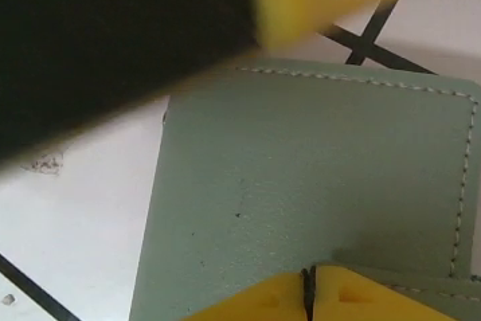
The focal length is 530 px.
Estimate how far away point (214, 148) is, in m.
0.117
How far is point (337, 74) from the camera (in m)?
0.114
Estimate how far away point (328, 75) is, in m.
0.115
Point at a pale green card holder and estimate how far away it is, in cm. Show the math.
Pixel: (297, 164)
Edges: (151, 199), (475, 198)
Span in pixels = √((475 - 151)² + (199 - 198)²) = 324 px
Actual span ≈ 7.0 cm
Depth = focal length · actual span / span in pixels = 530 · 7.0 / 324 = 11.5 cm
